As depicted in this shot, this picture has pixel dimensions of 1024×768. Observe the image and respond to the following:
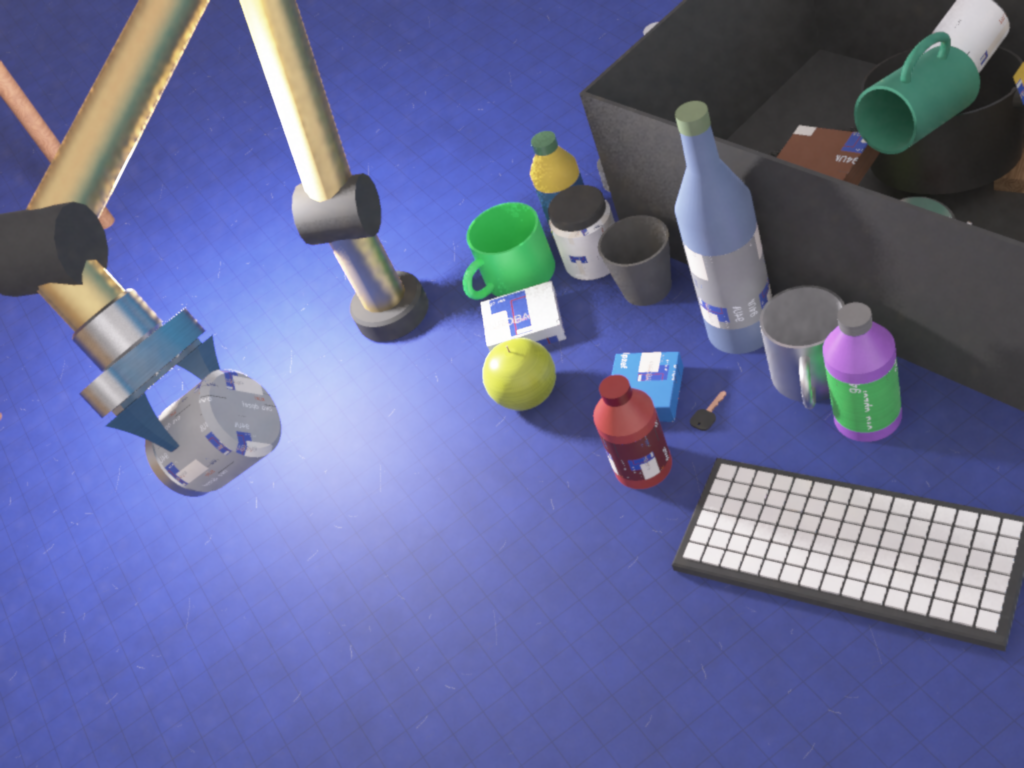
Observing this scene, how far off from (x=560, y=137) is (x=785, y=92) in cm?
30.3

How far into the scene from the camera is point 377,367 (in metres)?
1.476

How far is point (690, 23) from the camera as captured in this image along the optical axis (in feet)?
4.627

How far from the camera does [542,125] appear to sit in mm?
1691

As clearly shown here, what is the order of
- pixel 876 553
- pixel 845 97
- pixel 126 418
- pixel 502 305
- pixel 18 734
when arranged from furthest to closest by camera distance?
pixel 845 97 > pixel 502 305 > pixel 18 734 > pixel 876 553 > pixel 126 418

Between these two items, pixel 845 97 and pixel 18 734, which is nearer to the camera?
pixel 18 734

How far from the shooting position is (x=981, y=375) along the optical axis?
1.176 m

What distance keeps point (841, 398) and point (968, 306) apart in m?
0.142

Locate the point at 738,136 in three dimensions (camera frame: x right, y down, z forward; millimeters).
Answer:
(288, -315, 1548)

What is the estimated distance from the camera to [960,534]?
108.7 centimetres

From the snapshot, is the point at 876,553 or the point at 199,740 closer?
the point at 876,553

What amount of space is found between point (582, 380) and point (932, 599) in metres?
0.460

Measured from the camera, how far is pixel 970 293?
1.102 metres

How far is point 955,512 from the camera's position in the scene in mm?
1104

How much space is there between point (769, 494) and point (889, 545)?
125 mm

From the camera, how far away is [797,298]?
125.2 cm

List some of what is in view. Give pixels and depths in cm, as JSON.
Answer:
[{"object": "jar", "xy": [215, 433], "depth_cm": 103.0}]

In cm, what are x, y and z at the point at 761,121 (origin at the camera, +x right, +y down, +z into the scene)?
(31.8, -33.5, 155.3)
